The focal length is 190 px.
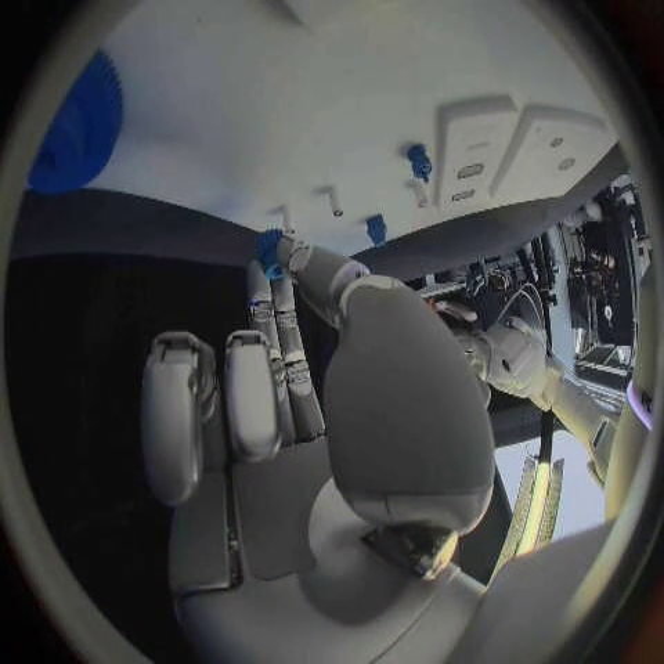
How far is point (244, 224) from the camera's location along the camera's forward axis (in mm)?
144

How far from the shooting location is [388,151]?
0.099 meters

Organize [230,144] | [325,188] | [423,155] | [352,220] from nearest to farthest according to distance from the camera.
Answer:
[230,144], [423,155], [325,188], [352,220]

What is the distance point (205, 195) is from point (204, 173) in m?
0.018

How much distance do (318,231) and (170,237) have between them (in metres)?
0.152

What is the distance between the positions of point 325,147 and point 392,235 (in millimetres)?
175

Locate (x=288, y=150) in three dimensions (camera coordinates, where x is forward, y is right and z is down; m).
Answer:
(0.088, -0.022, -0.085)

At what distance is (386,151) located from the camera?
0.099m

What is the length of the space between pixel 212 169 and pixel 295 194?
63 mm

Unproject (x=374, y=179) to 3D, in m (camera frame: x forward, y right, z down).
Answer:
(0.126, 0.037, -0.096)

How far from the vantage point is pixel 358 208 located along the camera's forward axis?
16.4cm

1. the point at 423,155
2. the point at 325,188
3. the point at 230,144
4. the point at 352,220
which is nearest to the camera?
the point at 230,144

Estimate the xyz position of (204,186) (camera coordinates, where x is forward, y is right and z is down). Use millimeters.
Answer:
(90, -78, -74)

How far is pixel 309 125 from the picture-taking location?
7.5 cm

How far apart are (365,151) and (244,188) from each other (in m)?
0.083

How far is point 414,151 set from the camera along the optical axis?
0.098m

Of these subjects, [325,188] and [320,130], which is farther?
[325,188]

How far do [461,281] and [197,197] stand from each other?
1.687m

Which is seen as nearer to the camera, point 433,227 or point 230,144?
point 230,144

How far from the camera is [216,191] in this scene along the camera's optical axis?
99 mm

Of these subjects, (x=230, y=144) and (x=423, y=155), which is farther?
(x=423, y=155)

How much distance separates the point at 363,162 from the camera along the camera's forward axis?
0.108 meters

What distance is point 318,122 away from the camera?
75 mm
